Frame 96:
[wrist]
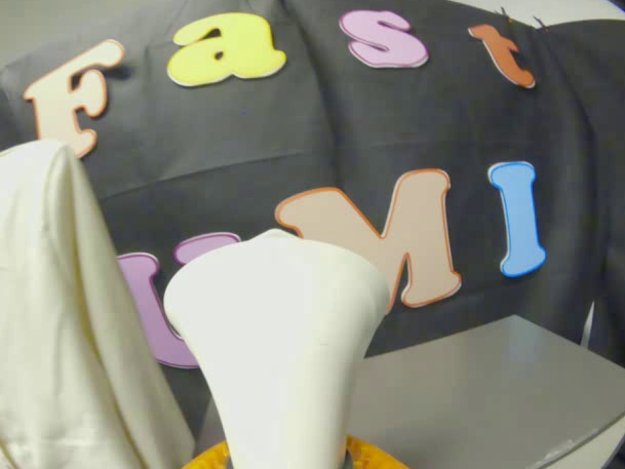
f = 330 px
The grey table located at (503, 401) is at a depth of 29 centimeters.
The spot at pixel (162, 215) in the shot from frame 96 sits 57 centimeters from the camera.
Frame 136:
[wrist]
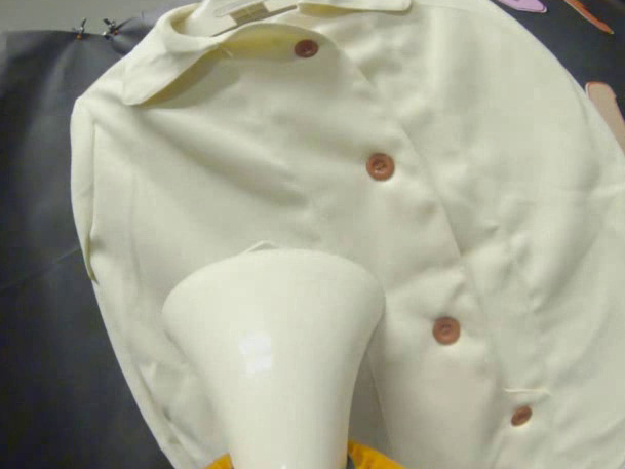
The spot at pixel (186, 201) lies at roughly 17 centimeters from the camera.
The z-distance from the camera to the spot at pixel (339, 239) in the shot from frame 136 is 16 centimeters.
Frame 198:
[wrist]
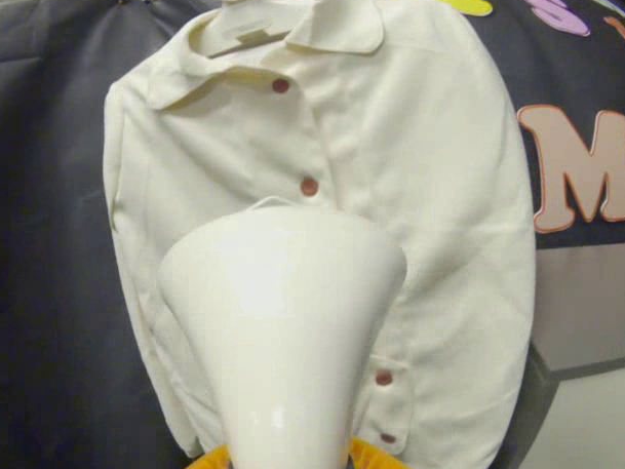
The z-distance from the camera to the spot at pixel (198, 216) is 27 centimeters.
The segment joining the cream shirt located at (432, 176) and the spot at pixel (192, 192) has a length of 19 centimeters.
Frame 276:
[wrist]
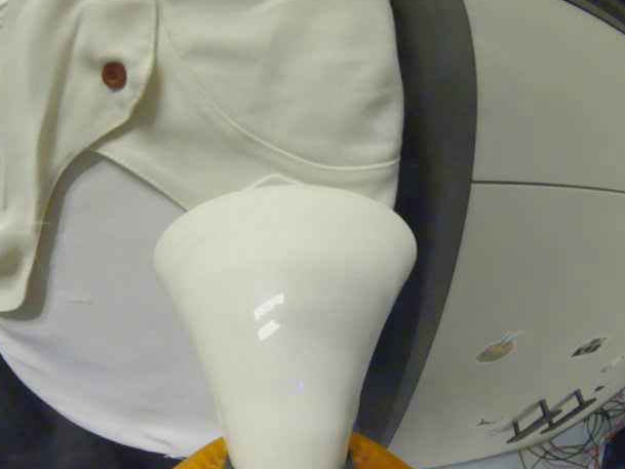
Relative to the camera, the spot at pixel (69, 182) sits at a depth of 12 centimeters.
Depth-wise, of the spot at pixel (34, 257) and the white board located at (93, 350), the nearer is the spot at pixel (34, 257).
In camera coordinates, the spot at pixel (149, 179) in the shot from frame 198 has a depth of 28 centimeters.
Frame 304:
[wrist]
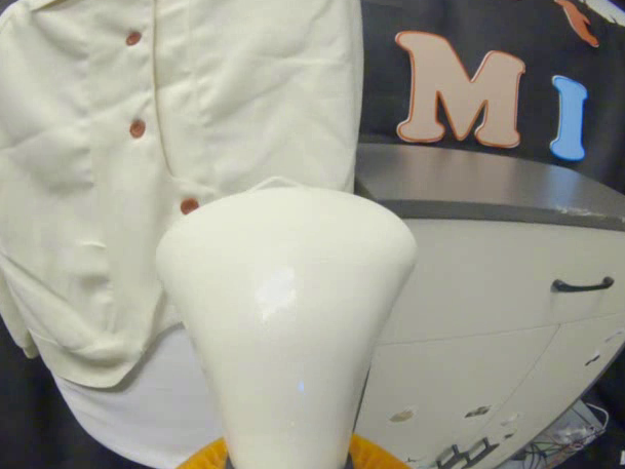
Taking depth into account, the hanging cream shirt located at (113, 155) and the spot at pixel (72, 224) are 7 centimeters apart.
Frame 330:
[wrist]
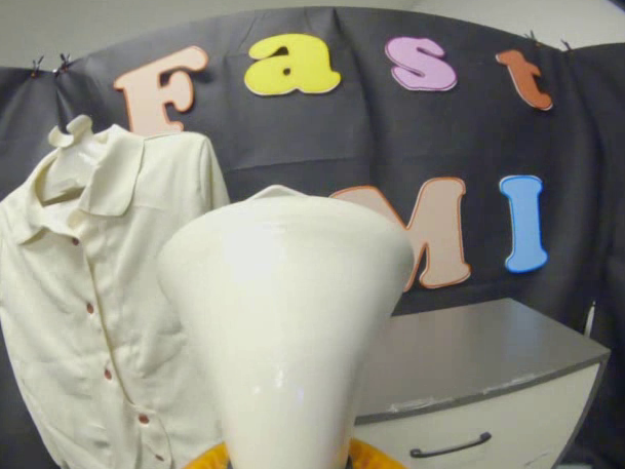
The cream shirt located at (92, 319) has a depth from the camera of 32 centimeters.
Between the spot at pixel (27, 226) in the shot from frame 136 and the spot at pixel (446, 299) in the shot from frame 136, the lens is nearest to the spot at pixel (446, 299) in the shot from frame 136.
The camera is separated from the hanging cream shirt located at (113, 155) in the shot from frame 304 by 19 centimeters.
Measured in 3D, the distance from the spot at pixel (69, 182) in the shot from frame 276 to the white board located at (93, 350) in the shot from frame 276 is 13 centimeters.
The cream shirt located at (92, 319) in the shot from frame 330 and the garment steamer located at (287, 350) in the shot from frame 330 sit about 35 centimeters from each other.
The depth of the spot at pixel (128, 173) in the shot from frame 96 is 56 centimeters.
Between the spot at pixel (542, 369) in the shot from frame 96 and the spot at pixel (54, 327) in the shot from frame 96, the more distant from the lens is the spot at pixel (542, 369) in the shot from frame 96.
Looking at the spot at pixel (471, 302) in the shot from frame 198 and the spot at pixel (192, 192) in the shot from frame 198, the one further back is the spot at pixel (192, 192) in the shot from frame 198.
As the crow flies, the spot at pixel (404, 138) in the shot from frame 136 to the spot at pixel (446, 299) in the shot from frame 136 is 9 centimeters.
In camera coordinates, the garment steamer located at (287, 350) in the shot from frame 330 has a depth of 9 centimeters.
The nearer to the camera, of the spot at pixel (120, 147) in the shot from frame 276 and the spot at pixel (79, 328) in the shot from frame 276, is the spot at pixel (120, 147) in the shot from frame 276.
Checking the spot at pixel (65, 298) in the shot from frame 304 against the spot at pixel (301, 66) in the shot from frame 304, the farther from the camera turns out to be the spot at pixel (65, 298) in the shot from frame 304.
